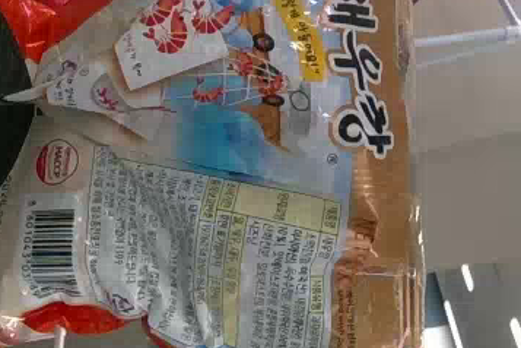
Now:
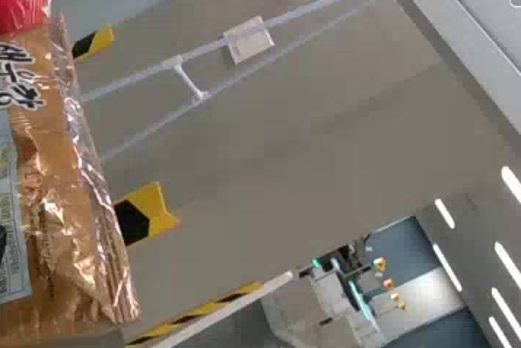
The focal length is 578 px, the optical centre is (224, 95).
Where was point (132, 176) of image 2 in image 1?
hidden
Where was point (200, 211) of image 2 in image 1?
hidden
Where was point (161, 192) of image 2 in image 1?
hidden
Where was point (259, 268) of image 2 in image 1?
hidden
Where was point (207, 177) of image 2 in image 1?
hidden
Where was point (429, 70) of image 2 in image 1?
[508, 135]
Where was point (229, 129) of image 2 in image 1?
hidden
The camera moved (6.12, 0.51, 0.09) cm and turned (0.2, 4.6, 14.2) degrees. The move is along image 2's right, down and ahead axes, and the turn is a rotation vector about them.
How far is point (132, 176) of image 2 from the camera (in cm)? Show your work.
Same point in image 1: hidden, so can't triangulate
Depth by eye ~ 149.9 cm
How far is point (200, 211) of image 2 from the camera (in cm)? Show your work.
Same point in image 1: hidden, so can't triangulate
Depth by eye ~ 148.1 cm
